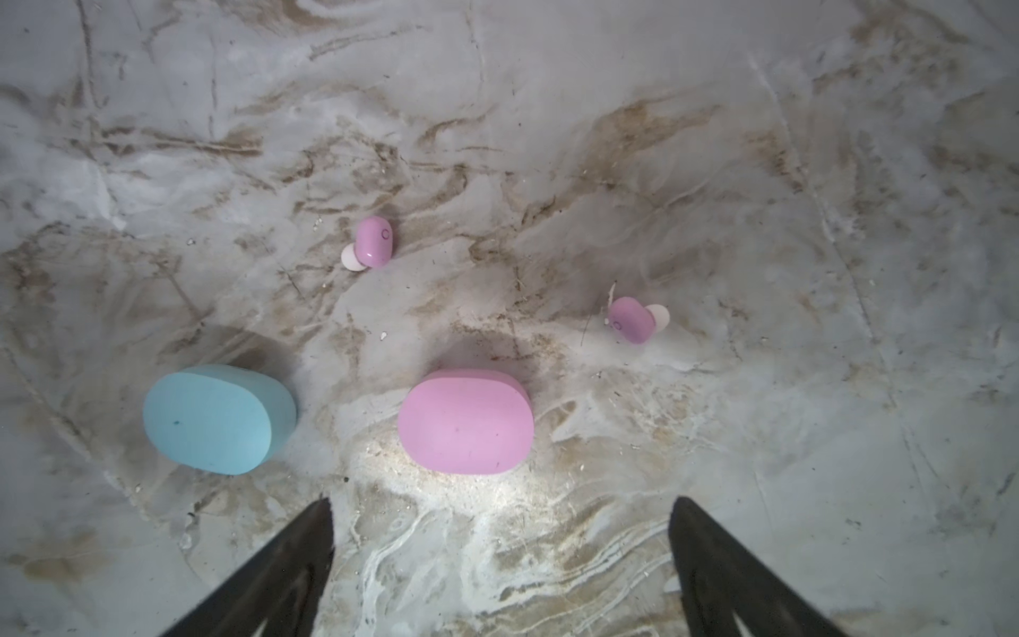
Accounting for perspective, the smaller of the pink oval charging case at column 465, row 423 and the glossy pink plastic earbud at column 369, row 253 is the glossy pink plastic earbud.
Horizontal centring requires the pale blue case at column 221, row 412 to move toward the right.
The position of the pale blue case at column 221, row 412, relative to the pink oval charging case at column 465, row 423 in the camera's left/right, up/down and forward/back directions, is 4.2 in to the left, 0.1 in up and 0.2 in forward.
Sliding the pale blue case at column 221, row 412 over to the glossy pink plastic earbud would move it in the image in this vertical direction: up.
